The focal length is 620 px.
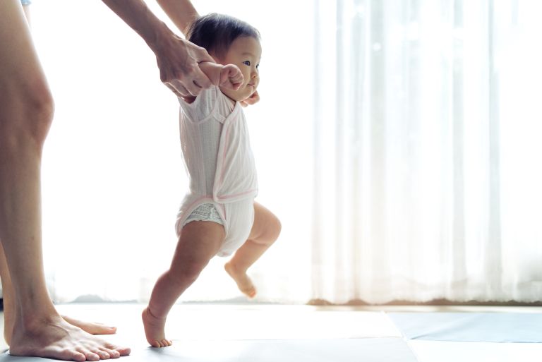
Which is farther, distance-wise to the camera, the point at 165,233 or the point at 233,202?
the point at 165,233

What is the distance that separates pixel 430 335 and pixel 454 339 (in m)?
0.06

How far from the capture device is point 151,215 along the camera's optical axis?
6.59 ft

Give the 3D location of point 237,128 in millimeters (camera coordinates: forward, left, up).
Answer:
(1432, 77, 122)

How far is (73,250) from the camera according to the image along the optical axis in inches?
79.7

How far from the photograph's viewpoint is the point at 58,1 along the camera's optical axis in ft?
6.65

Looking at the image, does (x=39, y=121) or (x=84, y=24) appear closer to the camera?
(x=39, y=121)

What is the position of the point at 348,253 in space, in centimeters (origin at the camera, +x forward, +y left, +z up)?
(198, -25, -23)

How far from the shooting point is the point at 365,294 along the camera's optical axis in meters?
1.98

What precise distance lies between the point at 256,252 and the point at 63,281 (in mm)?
759

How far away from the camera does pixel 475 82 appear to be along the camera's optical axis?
197cm

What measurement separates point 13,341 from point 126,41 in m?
1.05

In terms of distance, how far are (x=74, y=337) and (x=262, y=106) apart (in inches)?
38.0

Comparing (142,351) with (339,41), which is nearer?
(142,351)

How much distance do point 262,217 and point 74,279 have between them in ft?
2.63

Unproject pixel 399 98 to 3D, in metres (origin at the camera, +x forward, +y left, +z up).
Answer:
(1.98, -0.41, 0.26)

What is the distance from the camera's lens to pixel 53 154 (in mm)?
2021

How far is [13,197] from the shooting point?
51.3 inches

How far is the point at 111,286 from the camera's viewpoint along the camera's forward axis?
2016 millimetres

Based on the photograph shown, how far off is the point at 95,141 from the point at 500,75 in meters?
1.32

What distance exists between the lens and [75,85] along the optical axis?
6.64 feet
